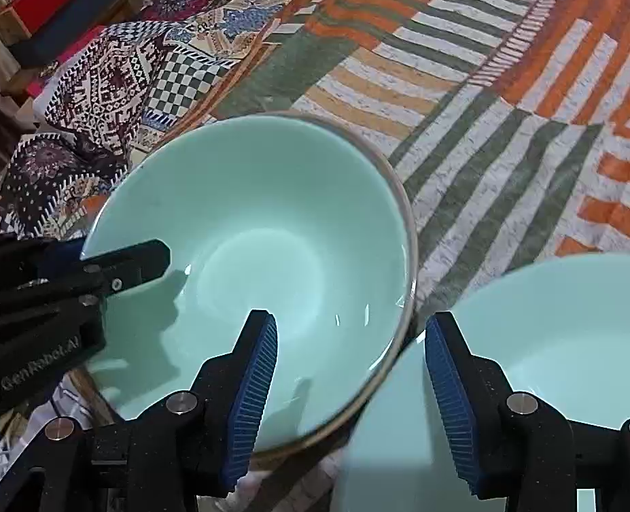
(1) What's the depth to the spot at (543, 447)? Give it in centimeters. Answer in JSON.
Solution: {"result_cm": 6.3}
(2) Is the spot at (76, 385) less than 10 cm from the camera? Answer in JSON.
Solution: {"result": false}
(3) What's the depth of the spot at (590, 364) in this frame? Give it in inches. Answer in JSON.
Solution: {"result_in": 5.3}
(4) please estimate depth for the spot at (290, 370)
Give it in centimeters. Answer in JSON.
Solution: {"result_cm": 17.4}
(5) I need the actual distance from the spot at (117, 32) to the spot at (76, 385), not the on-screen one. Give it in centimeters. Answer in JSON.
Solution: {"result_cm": 68.0}
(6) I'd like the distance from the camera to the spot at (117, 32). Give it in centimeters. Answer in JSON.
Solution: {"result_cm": 64.7}
